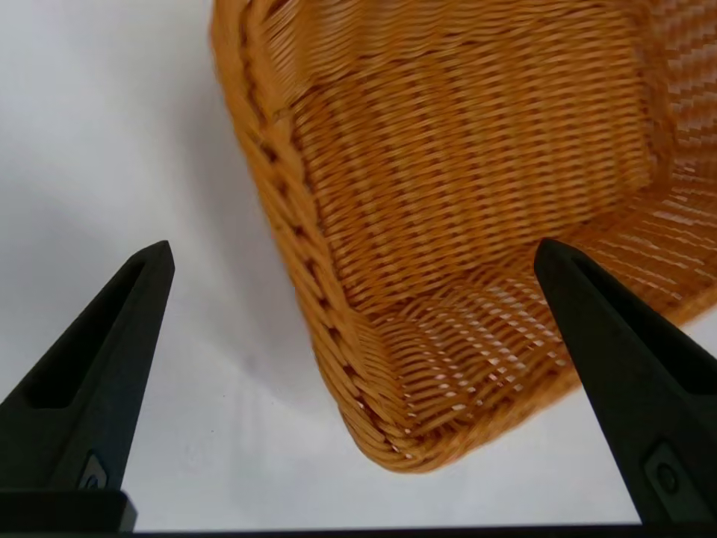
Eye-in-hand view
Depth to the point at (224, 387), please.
24.0 centimetres
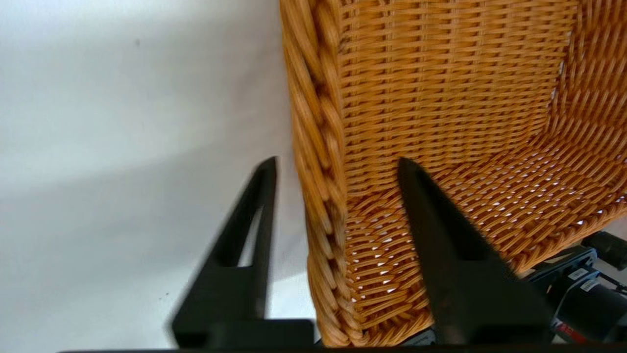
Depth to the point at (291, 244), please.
21.6 centimetres
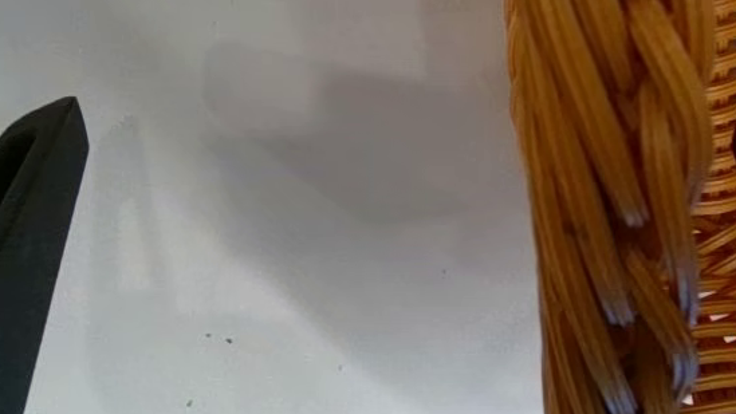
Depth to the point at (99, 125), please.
15.3 centimetres
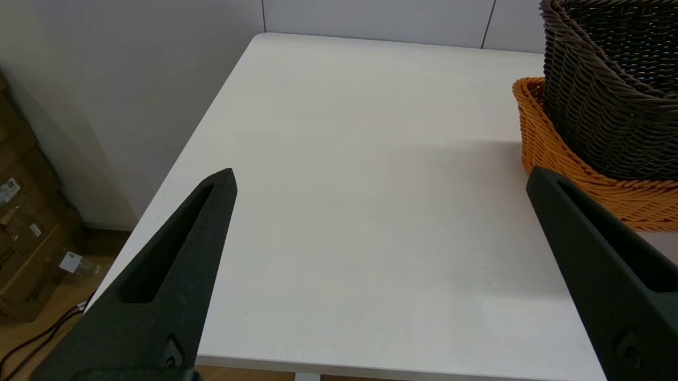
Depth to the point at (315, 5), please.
67.1 centimetres
